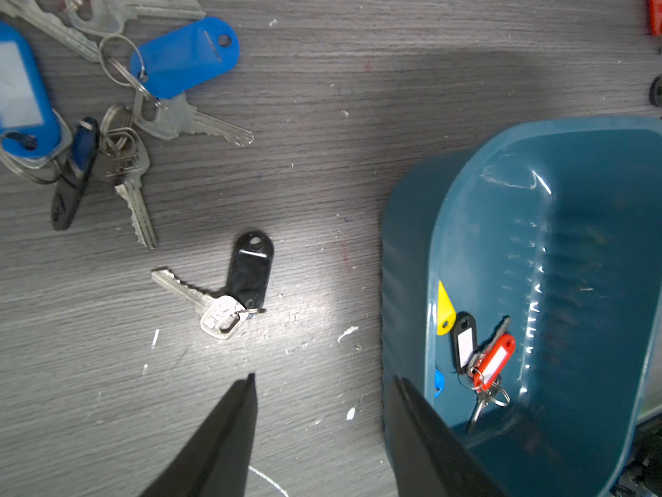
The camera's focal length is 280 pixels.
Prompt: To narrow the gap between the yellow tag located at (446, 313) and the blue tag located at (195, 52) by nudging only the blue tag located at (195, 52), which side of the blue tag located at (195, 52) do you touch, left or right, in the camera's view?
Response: Left.

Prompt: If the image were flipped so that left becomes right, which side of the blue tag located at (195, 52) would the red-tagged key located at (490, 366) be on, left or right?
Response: Left.

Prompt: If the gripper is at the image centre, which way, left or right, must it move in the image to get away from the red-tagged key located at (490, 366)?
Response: Left.

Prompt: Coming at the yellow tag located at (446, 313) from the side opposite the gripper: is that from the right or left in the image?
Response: Right.

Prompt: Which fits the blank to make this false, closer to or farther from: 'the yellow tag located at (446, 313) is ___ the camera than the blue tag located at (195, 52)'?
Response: Closer to.

